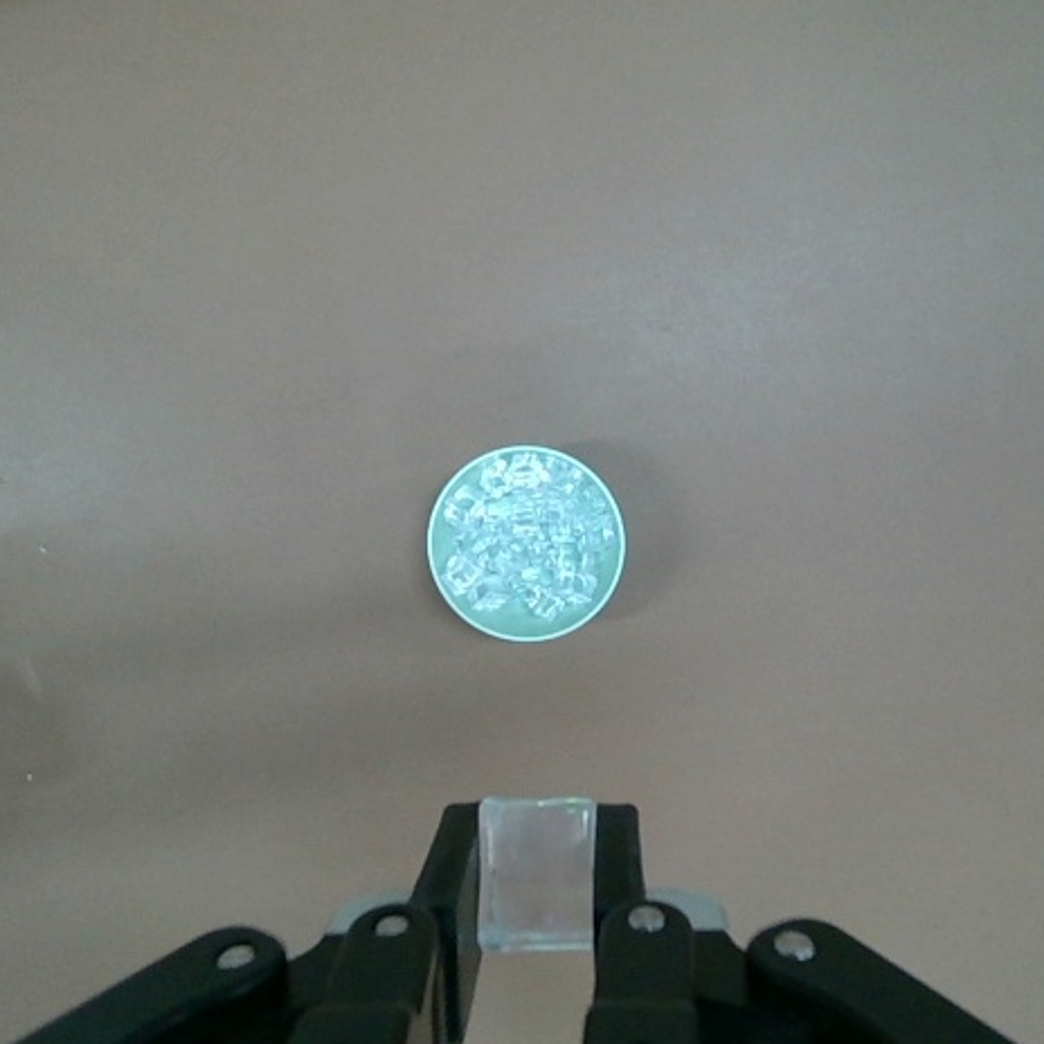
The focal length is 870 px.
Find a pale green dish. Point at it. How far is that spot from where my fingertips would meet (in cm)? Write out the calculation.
Where the fingertips would meet: pixel (539, 851), depth ≈ 16.4 cm
Pale green dish: pixel (509, 622), depth ≈ 61.1 cm
Ahead = object depth − fingertip depth = 61.1 − 16.4 = 44.7 cm
Right of the fingertips ≈ -5.0 cm
Down from the fingertips ≈ 0.2 cm
Total distance = √(ahead² + right² + down²) = √(44.7² + (-5.0)² + 0.2²) = 45.0 cm
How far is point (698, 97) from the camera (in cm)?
60.5
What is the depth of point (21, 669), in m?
0.659
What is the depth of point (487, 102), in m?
0.606
